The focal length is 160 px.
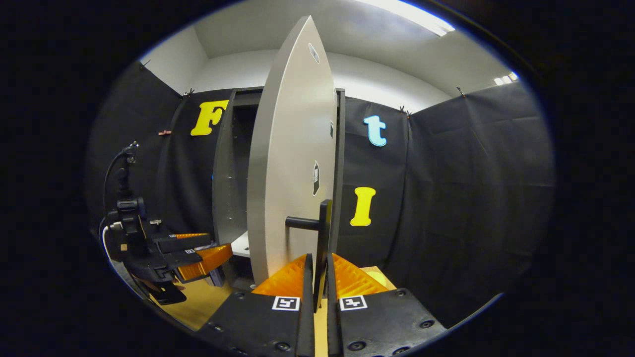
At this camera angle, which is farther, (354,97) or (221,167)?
(354,97)

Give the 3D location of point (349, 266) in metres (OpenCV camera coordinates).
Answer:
(0.025, 0.075, 0.108)

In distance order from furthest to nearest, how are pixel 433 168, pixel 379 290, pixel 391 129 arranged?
pixel 391 129
pixel 433 168
pixel 379 290

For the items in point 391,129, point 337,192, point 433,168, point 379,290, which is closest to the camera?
point 379,290

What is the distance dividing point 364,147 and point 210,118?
3.413 ft

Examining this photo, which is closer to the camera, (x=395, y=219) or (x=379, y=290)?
(x=379, y=290)

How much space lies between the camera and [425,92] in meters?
1.183

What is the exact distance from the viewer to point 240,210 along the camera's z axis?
575mm

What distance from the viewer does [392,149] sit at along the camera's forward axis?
3.337 ft

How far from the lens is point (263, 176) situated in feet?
0.345

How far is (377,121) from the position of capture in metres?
0.992

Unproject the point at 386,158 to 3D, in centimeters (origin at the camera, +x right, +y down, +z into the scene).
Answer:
(46.6, -18.6, 100.9)

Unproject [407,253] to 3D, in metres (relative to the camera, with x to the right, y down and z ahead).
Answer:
(0.619, 0.566, 0.888)

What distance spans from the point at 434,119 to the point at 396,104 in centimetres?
38.6

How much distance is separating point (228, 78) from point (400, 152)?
56.93 inches

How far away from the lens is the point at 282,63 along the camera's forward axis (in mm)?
107

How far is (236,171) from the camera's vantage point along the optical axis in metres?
0.532

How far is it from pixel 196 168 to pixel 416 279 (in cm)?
166.0

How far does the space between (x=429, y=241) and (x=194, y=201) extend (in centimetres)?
150.9

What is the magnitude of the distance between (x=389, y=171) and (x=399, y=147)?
235 mm

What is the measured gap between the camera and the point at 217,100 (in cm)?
78.4

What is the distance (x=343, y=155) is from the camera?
40.9 centimetres
